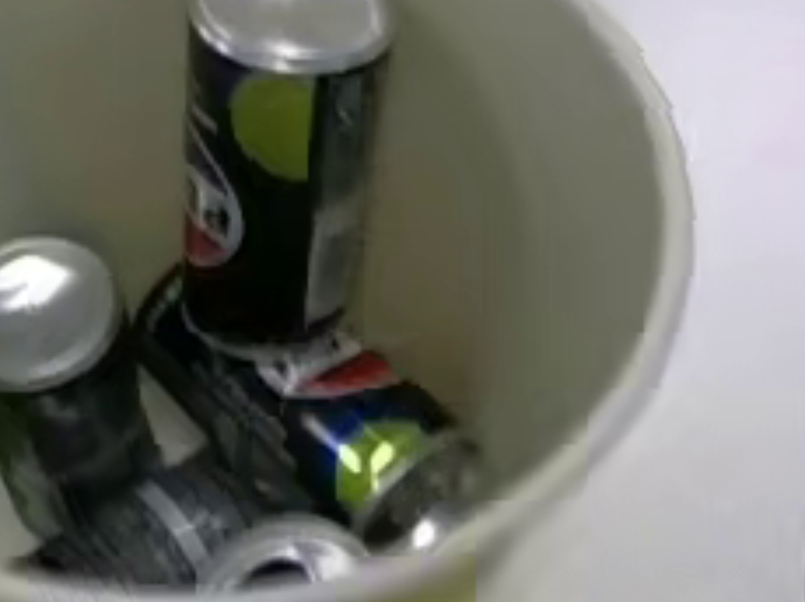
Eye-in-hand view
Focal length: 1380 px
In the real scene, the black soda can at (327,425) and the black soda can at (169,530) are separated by 2.0 inches, point to point.
